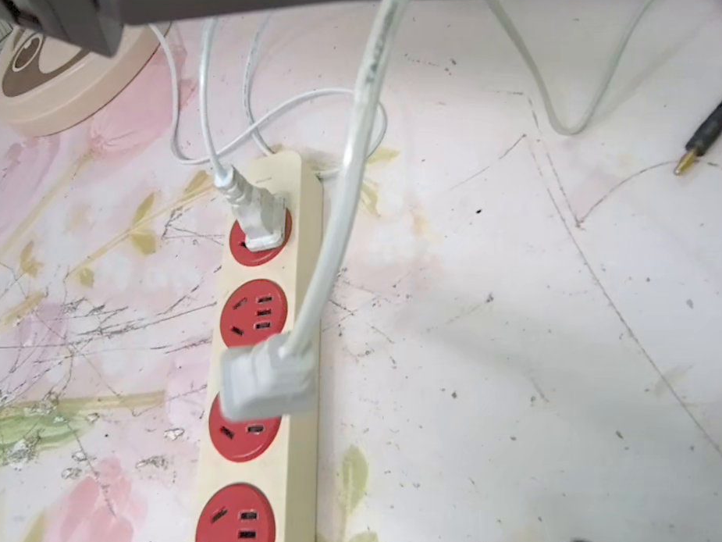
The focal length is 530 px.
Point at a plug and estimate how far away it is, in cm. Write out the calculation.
Position in the image: (259, 208)
Endpoints: (239, 171), (277, 246)
Span in pixels = sqrt((277 - 239)**2 + (246 - 171)**2) = 84 px
Actual span ~ 4.0 cm
Depth = focal length * actual span / span in pixels = 530 * 4.0 / 84 = 25.2 cm
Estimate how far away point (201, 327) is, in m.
0.306
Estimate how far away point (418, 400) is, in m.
0.236
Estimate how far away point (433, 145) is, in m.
0.291
